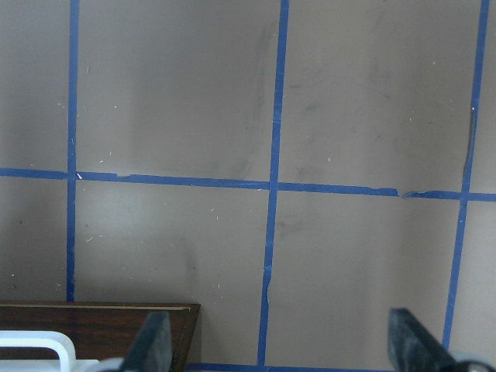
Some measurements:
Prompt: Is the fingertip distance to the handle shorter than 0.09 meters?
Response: No

